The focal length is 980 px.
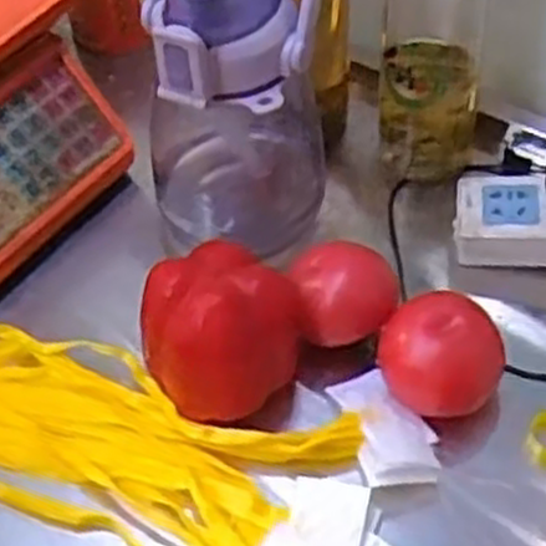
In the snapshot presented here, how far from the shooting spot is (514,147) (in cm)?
72.7

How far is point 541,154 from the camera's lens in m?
0.721

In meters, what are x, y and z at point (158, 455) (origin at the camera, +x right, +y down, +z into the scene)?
(-0.064, 0.101, 0.552)

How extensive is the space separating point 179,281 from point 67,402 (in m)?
0.104

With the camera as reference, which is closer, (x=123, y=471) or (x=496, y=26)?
(x=123, y=471)

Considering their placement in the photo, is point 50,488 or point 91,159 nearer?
point 50,488

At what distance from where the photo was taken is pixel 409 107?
0.663m

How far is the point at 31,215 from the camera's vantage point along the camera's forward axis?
25.47 inches

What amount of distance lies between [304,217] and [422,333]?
15.9cm

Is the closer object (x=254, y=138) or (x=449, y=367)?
(x=449, y=367)

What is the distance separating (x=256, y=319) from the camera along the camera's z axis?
542 mm

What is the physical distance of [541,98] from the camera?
2.436 ft

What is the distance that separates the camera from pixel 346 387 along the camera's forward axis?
583 mm

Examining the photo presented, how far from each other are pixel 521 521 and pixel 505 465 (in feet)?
0.143

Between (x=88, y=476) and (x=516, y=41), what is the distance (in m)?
0.430

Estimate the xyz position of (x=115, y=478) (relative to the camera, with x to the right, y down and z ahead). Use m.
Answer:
(-0.086, 0.112, 0.545)

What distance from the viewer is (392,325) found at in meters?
0.576

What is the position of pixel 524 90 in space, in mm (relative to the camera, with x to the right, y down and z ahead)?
(192, -140, 742)

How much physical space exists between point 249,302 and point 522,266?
0.667 ft

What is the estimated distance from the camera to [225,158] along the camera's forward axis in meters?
0.672

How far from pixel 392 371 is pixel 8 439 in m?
0.224
